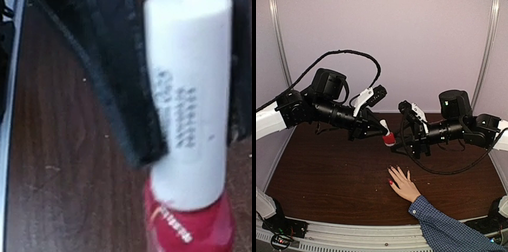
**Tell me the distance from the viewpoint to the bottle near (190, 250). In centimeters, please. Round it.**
8

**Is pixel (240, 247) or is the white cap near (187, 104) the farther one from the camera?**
pixel (240, 247)

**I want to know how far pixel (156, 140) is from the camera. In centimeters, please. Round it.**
7

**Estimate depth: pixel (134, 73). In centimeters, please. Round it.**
7

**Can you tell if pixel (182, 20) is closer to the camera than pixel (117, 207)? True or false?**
true

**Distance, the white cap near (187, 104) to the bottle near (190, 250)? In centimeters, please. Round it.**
3

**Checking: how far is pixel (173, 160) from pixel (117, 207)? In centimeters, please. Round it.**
36

